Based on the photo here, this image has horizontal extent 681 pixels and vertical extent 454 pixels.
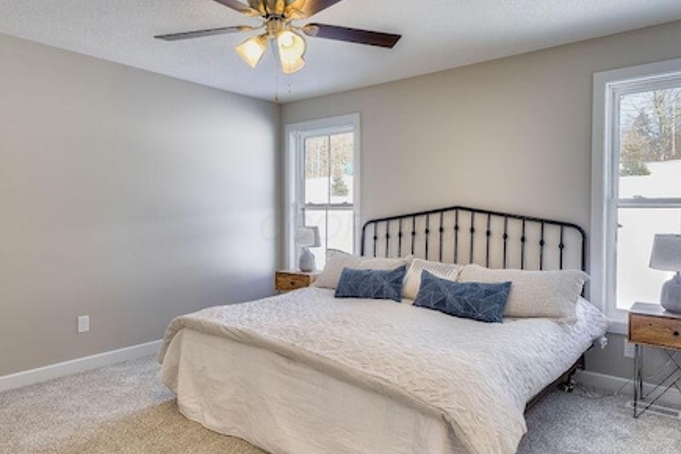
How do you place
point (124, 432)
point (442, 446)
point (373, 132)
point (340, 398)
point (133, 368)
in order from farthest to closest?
point (373, 132), point (133, 368), point (124, 432), point (340, 398), point (442, 446)

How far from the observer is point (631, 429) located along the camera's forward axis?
278 centimetres

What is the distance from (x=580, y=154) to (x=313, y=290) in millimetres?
2304

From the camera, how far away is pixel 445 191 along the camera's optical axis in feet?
13.8

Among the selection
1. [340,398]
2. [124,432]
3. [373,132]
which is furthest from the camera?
[373,132]

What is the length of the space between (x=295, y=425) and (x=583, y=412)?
1883 mm

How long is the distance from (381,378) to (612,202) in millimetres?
2359

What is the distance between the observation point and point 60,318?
12.5 ft

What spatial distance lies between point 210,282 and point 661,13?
4.29m

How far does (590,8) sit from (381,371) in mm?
2530

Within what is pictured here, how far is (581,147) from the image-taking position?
11.3ft

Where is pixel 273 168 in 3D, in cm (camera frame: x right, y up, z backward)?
(-75, 66, -543)

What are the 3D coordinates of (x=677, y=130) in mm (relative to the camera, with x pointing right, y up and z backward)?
(2277, 652, -3156)

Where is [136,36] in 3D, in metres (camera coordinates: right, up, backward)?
(-1.45, 1.36, -3.48)

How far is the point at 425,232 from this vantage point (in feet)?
14.1

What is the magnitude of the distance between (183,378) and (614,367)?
2.96 metres

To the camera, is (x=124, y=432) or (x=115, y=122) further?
(x=115, y=122)

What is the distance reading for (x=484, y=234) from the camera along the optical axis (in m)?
3.95

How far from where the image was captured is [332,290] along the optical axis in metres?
4.00

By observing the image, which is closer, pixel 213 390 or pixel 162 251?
pixel 213 390

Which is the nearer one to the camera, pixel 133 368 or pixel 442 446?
pixel 442 446

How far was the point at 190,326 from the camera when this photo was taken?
3.03 metres

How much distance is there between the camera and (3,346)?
11.6 feet
